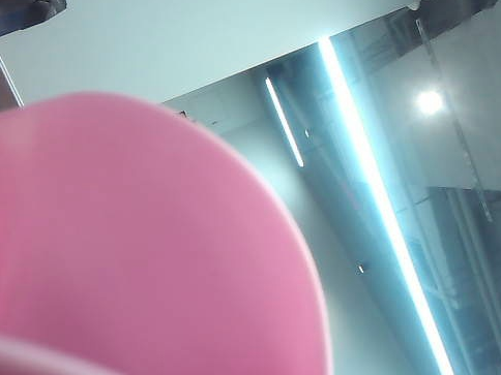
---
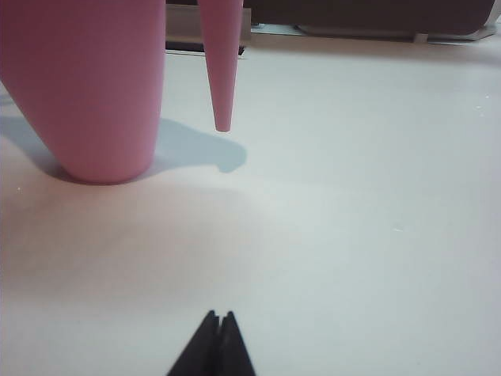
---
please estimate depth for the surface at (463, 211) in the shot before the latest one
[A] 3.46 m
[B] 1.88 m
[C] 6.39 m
[A] 3.46 m

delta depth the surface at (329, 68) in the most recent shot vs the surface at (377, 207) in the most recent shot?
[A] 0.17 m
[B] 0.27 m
[B] 0.27 m

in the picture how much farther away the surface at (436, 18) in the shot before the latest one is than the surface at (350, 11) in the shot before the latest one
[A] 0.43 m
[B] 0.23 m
[A] 0.43 m

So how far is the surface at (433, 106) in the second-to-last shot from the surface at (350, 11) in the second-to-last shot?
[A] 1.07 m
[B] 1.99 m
[A] 1.07 m

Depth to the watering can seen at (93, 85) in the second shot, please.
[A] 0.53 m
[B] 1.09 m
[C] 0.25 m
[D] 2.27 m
[C] 0.25 m

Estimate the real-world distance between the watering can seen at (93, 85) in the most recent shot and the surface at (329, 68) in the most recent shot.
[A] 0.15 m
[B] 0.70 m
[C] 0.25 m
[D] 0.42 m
[D] 0.42 m

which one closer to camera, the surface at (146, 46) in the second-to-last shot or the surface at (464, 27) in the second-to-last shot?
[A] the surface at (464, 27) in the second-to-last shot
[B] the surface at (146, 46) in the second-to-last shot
[B] the surface at (146, 46) in the second-to-last shot

